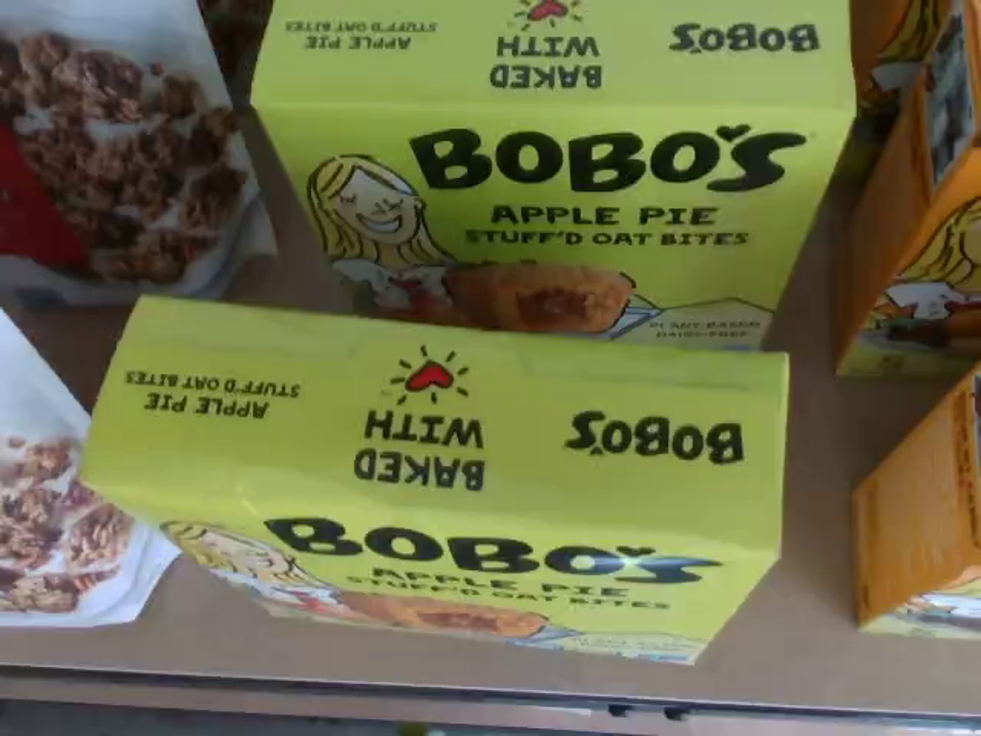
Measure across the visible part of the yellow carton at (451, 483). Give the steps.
Real size ≈ 15.2 cm
Endpoints: (87, 450), (780, 513)
Apparent size = √((780 - 87)² + (513 - 450)²) = 696 px
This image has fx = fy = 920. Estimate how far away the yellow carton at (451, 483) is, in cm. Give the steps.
Distance = focal length · real size / apparent size = 920 · 15.2 / 696 = 20.1 cm
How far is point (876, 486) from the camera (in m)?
0.31
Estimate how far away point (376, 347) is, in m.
0.21
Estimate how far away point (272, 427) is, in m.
0.21
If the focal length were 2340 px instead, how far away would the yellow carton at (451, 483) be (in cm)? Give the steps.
Distance = focal length · real size / apparent size = 2340 · 15.2 / 696 = 51.1 cm
